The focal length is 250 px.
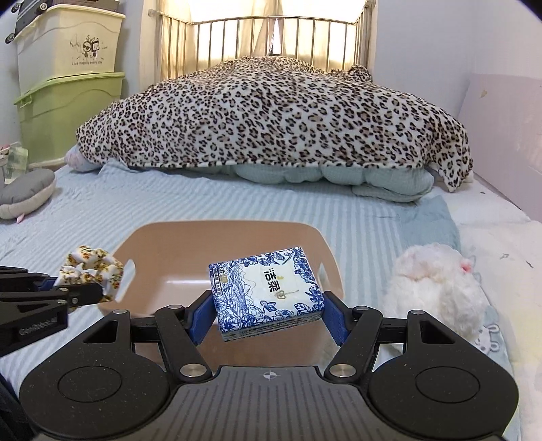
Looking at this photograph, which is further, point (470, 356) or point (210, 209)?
point (210, 209)

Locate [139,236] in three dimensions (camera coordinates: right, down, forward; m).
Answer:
(-0.213, -0.002, 0.375)

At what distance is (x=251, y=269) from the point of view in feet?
0.462

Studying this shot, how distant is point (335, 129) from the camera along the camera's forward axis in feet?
2.247

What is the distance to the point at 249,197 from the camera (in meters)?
0.756

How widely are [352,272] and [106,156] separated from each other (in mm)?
1020

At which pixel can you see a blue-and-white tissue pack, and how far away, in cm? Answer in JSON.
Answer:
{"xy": [268, 292], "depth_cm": 13.1}

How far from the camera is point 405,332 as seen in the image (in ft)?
0.255

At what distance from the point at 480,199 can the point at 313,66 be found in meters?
1.507

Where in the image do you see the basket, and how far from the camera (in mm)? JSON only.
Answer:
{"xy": [163, 244], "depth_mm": 412}

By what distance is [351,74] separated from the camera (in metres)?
1.152

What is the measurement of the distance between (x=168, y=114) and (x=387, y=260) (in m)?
0.855

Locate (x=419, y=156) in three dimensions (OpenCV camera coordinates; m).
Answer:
(0.455, -0.247, 0.646)

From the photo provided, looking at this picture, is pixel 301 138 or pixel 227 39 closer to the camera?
pixel 301 138

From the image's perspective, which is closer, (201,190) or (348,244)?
(348,244)

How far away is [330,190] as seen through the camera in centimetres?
84.4

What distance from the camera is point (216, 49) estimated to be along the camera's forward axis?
167.5 cm

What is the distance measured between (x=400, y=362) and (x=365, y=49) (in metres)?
1.758

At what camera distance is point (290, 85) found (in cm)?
71.7
